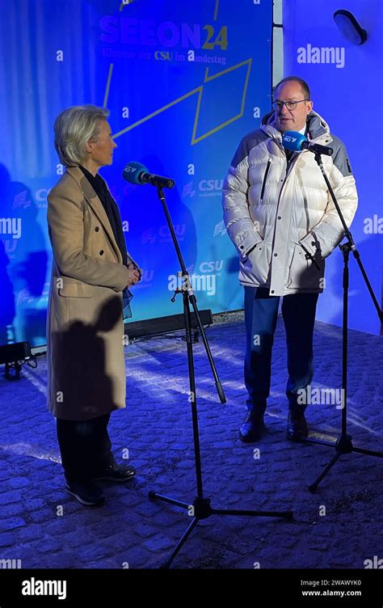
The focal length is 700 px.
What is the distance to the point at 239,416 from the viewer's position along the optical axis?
537cm

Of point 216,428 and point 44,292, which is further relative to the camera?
point 44,292

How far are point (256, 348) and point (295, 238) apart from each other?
2.54ft

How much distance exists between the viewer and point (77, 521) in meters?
3.78

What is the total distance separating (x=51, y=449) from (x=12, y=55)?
12.5 ft

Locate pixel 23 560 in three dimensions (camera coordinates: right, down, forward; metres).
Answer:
(-0.82, 1.25, 3.40)

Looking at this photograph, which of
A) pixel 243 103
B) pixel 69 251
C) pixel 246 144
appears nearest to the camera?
pixel 69 251

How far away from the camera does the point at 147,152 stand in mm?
7605

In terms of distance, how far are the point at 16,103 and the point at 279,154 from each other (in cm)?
322

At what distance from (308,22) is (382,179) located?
6.93 feet

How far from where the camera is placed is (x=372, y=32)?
7.27m

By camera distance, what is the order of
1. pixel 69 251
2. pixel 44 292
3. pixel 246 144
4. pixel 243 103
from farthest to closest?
pixel 243 103, pixel 44 292, pixel 246 144, pixel 69 251

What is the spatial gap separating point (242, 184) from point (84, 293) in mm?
1507

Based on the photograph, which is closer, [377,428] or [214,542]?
[214,542]

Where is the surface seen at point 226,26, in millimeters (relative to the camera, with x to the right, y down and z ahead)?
(403, -3186, 8000)

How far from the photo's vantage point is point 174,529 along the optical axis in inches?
145

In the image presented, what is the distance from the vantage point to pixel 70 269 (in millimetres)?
3562

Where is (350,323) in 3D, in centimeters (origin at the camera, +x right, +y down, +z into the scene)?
(182, 23, 797)

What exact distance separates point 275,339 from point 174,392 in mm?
1844

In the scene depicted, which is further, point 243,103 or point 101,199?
point 243,103

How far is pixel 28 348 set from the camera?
21.5 feet

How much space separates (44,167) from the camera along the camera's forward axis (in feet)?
22.5

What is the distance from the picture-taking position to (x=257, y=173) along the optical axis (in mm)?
4555
